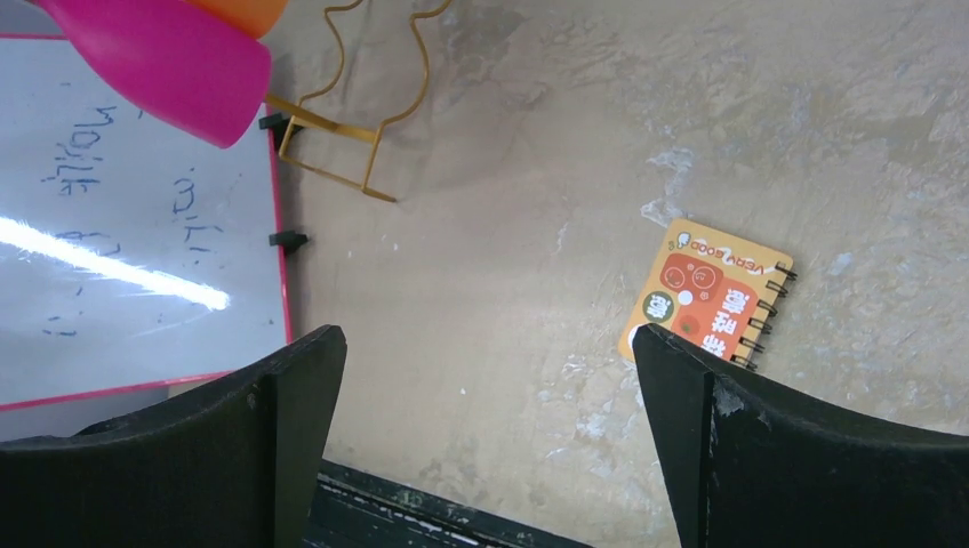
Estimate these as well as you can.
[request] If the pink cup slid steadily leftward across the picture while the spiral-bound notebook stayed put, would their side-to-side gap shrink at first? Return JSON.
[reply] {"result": "no"}
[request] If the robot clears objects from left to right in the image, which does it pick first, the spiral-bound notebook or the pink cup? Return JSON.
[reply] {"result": "the pink cup"}
